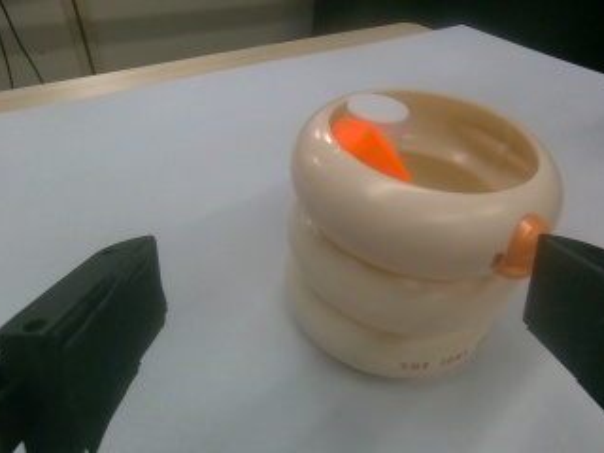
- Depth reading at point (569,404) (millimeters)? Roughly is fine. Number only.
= 182
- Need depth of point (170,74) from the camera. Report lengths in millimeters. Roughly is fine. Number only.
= 466
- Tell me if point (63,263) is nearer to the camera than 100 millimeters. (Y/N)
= N
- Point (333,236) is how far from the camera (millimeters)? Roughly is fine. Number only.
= 146
